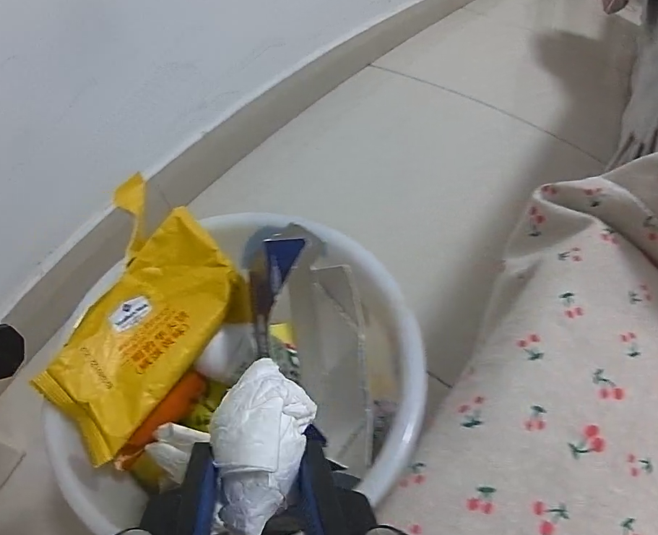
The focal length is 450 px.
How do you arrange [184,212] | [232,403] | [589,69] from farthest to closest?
[589,69]
[184,212]
[232,403]

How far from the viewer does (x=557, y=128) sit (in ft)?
2.648

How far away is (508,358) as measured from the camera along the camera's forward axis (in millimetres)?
176

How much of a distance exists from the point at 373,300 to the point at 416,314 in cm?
35.7

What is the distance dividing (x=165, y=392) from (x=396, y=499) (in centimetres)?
11.6

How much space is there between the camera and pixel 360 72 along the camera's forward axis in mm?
936

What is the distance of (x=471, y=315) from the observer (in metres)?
0.554

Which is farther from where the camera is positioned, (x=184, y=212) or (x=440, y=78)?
(x=440, y=78)

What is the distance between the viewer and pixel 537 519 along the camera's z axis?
0.448ft

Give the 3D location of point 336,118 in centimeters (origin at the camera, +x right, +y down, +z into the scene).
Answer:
(2.2, -28.4, 82.2)

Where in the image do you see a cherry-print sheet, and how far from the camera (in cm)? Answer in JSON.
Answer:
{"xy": [615, 450], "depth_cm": 15.0}

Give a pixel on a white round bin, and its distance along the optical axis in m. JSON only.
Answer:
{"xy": [409, 356], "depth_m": 0.184}

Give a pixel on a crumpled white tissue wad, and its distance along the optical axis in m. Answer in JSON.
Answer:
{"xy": [263, 420], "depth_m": 0.109}

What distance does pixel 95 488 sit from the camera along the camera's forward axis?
170mm

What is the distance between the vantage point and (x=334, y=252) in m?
0.229

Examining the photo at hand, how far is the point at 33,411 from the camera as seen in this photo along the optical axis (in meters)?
0.494

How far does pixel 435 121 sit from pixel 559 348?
2.349 feet

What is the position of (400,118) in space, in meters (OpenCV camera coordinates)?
(0.142, -0.285, 0.815)

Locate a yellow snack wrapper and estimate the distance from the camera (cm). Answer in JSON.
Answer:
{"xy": [140, 340], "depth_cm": 20.4}

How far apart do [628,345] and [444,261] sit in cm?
43.1

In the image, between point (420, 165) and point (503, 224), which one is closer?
point (503, 224)
